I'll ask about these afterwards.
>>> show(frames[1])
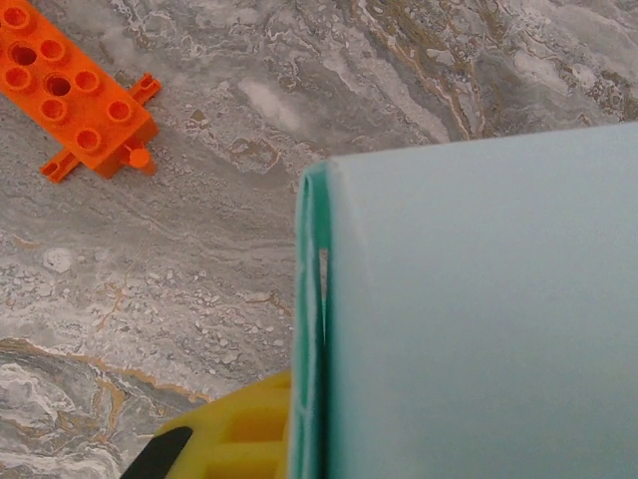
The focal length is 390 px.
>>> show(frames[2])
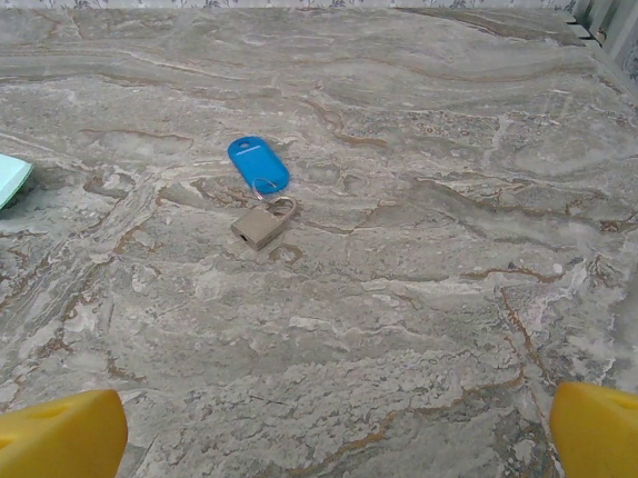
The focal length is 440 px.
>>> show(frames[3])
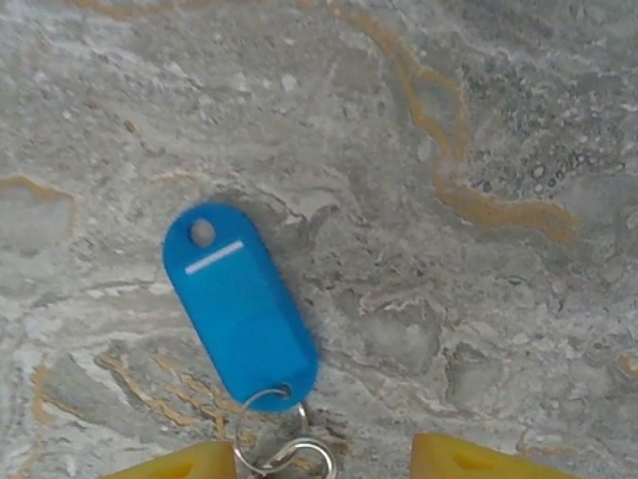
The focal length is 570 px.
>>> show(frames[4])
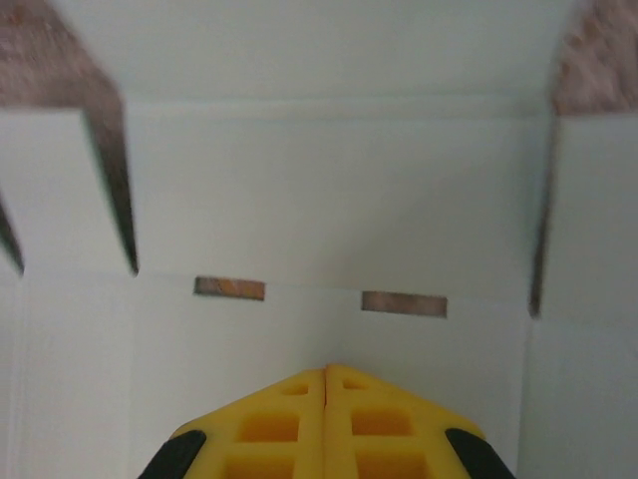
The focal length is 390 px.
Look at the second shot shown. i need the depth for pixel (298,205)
21.9 cm
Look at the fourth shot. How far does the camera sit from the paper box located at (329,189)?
10.6 cm
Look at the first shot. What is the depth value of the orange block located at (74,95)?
14.9 cm
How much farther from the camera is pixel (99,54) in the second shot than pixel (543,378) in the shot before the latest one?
19.1 cm
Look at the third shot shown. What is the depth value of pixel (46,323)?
13.1 cm
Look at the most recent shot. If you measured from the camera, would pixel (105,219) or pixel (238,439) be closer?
pixel (238,439)
